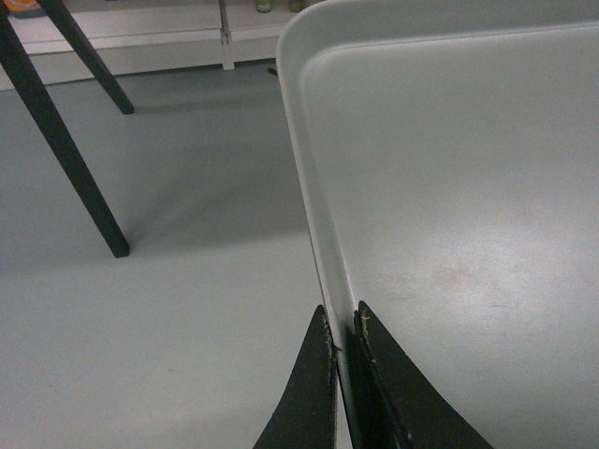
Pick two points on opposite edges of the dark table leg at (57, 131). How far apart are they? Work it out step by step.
Actual size ≈ 4.4 cm
Endpoints: (45, 138), (65, 127)
Size in pixels = √((65 − 45)² + (138 − 127)²) = 23 px
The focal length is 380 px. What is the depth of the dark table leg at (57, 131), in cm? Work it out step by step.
Depth = focal length × actual size / size in pixels = 380 × 4.4 / 23 = 72.7 cm
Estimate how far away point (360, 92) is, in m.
0.14
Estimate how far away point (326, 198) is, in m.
0.12
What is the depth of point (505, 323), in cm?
10.3
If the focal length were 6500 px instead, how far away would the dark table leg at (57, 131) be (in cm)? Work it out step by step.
Depth = focal length × actual size / size in pixels = 6500 × 4.4 / 23 = 1243.5 cm
